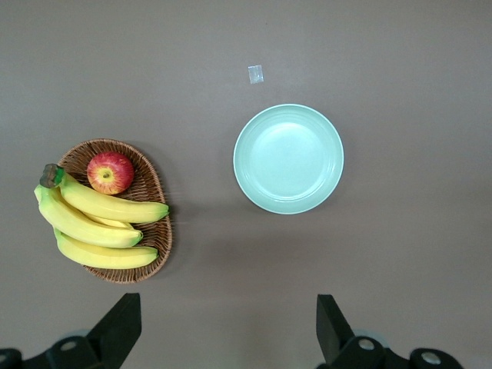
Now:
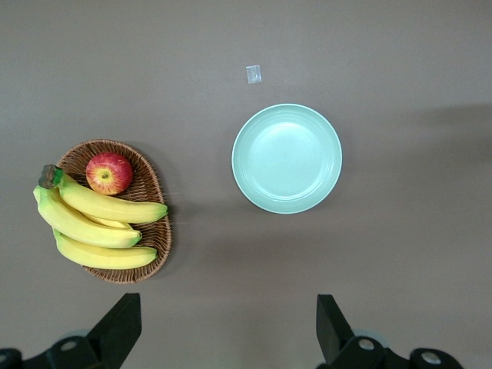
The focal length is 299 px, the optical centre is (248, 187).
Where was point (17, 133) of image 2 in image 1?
[18, 132]
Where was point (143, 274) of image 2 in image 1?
[144, 273]
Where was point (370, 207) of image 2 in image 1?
[372, 207]
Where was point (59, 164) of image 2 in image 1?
[60, 164]
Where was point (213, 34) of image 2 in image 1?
[215, 33]
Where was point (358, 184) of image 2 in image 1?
[360, 185]
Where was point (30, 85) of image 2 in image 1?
[31, 84]
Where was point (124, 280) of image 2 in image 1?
[125, 280]
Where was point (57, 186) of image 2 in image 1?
[58, 185]
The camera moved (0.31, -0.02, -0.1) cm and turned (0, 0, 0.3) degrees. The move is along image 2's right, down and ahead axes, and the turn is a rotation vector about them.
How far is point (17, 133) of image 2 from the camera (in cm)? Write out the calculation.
Match in image 1: (18, 132)
Lens distortion: small
Corrected for the turn = (18, 132) rotated by (0, 0, -0.3) degrees = (18, 133)
Parallax in x = 18 - 17 = 1 px, too small to triangulate
Depth by eye ~ 56.3 cm
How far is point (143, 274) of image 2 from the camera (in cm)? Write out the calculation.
Match in image 1: (144, 273)
Lens distortion: small
Corrected for the turn = (144, 273) rotated by (0, 0, -0.3) degrees = (144, 274)
Parallax in x = 144 - 143 = 1 px, too small to triangulate
Depth by eye ~ 57.7 cm
